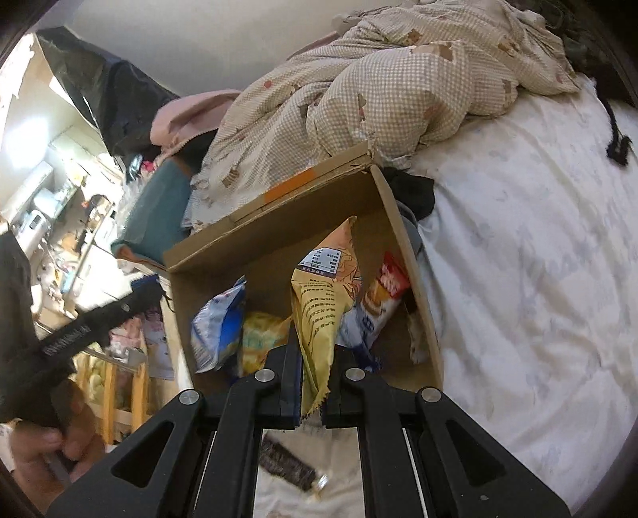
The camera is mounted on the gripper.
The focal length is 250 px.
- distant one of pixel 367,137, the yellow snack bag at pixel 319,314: pixel 367,137
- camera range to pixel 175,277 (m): 0.297
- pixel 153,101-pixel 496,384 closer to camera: pixel 496,384
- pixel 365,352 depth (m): 0.229
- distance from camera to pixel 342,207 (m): 0.239
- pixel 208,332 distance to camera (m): 0.236
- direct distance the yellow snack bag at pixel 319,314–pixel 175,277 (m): 0.276
